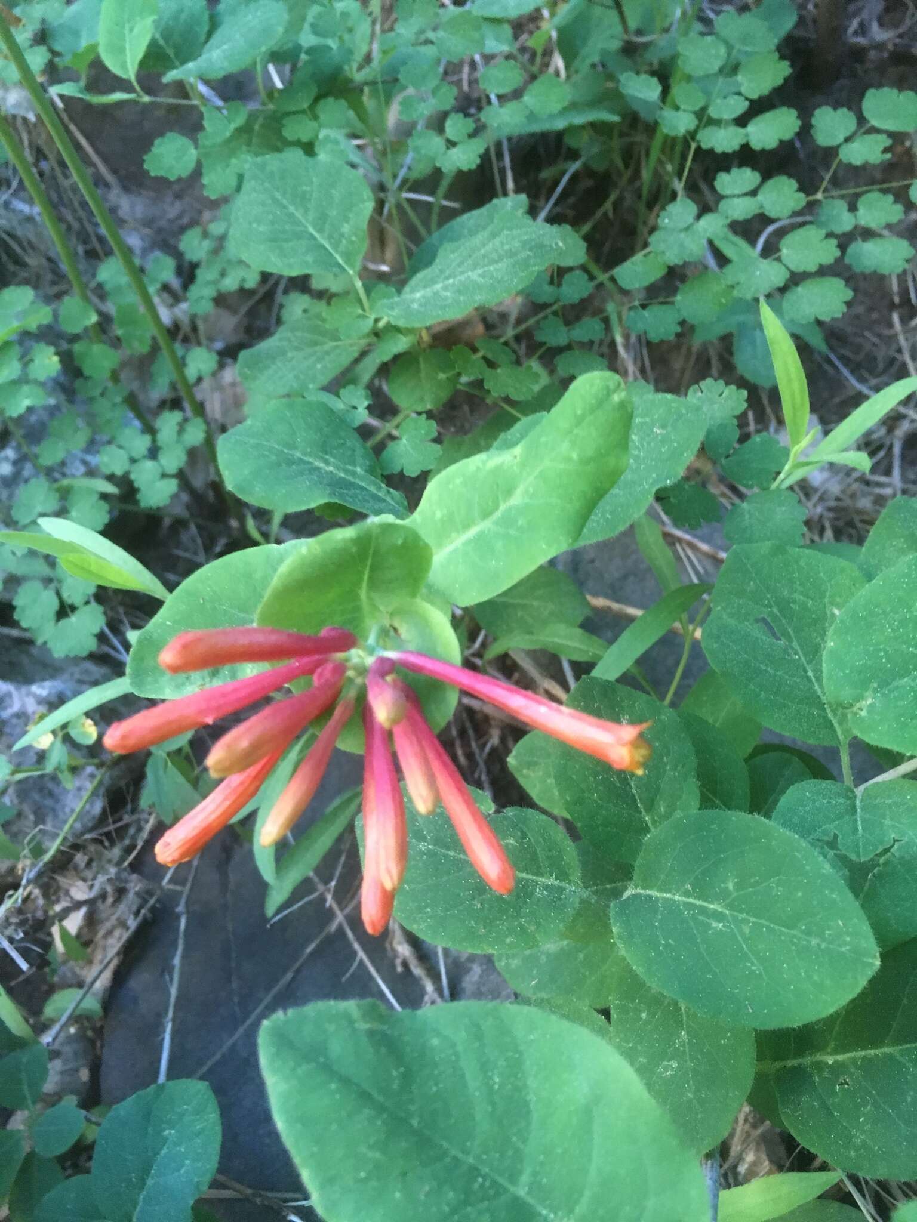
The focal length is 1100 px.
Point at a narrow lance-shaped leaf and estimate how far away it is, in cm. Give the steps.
Position in the image: (787, 374)
Endpoints: (762, 297), (802, 440)
Span in the image = sqrt((802 - 762)**2 + (440 - 297)**2) = 148 px
Actual span ~ 3.1 cm
Depth = focal length * actual span / span in the image = 1100 * 3.1 / 148 = 23.0 cm
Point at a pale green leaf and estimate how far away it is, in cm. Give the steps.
Position in the image: (526, 493)
Endpoints: (433, 580), (626, 397)
Span in the image = sqrt((626 - 433)**2 + (580 - 397)**2) = 266 px
Actual span ~ 4.0 cm
Depth = focal length * actual span / span in the image = 1100 * 4.0 / 266 = 16.5 cm
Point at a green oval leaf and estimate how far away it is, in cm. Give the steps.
Position in the image: (744, 923)
Endpoints: (633, 874), (868, 977)
Span in the image = sqrt((868 - 633)**2 + (977 - 874)**2) = 257 px
Actual span ~ 4.0 cm
Depth = focal length * actual span / span in the image = 1100 * 4.0 / 257 = 17.1 cm
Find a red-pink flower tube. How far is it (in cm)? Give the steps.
Position in the image: (543, 714)
Endpoints: (394, 653), (648, 755)
Span in the image = sqrt((648 - 394)**2 + (755 - 653)**2) = 274 px
Actual span ~ 4.0 cm
Depth = focal length * actual span / span in the image = 1100 * 4.0 / 274 = 16.1 cm
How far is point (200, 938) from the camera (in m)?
0.322
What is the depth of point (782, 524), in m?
0.248
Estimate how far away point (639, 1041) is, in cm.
19.0
